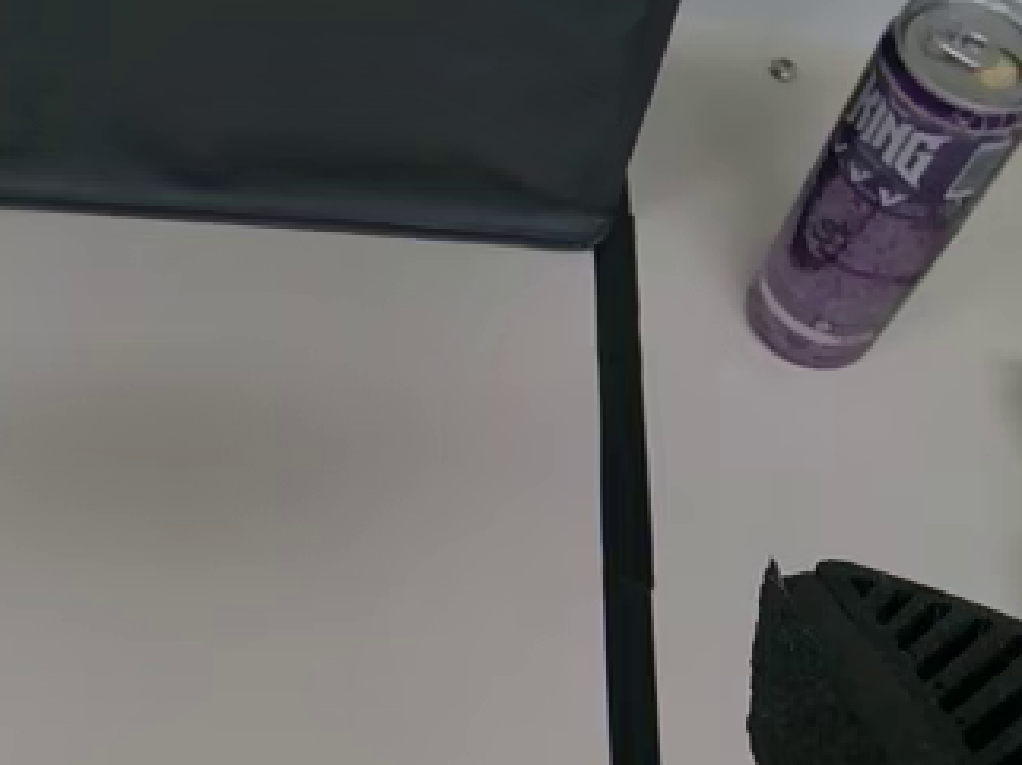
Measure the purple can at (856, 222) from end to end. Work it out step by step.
Real size ≈ 15.2 cm
Edges: (771, 343), (1012, 5)
Size in pixels = sqrt((1012 - 771)^2 + (343 - 5)^2) = 415 px
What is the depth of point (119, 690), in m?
0.445
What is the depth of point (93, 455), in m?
0.483
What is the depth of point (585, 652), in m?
0.464
